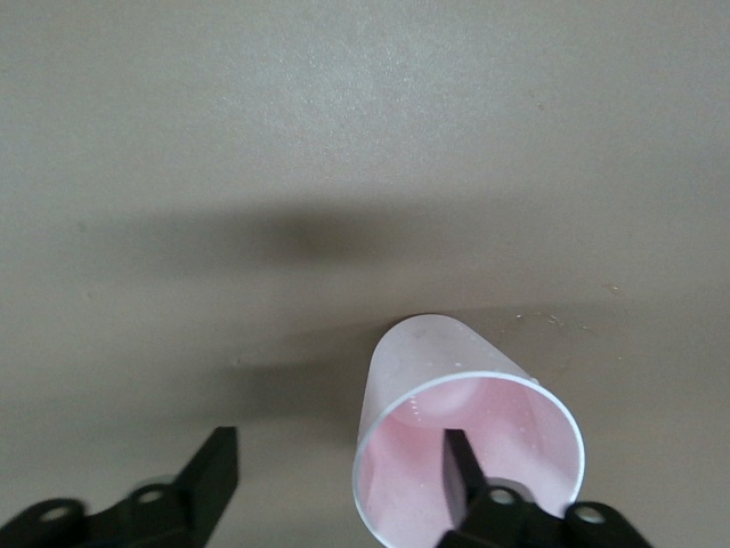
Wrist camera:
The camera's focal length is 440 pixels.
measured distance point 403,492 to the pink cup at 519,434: 5.2 centimeters
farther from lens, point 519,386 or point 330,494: Point 330,494
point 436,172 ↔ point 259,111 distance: 8.0 centimeters
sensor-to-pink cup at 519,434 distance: 17.7 centimeters
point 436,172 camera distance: 19.5 centimeters
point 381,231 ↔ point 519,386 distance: 8.9 centimeters
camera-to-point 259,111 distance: 18.4 centimeters
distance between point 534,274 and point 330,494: 15.6 centimeters
